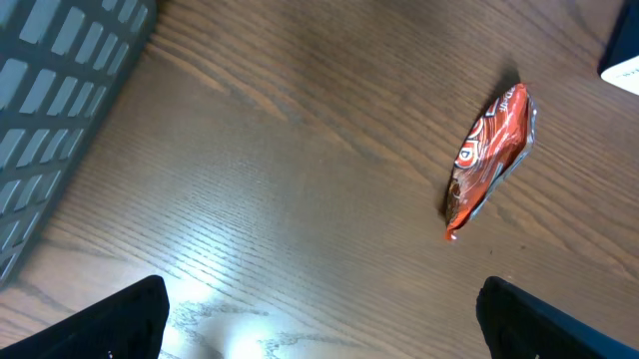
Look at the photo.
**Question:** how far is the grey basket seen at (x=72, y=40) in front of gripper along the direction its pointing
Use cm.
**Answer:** About 12.6 centimetres along the axis.

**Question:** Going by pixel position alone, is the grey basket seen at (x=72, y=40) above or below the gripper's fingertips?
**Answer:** In the picture, the grey basket seen at (x=72, y=40) is above the gripper's fingertips.

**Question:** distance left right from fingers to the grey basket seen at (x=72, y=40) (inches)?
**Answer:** Around 5.5 inches to the left.

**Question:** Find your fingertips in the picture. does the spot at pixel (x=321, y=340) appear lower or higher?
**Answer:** The spot at pixel (x=321, y=340) is lower in the picture.

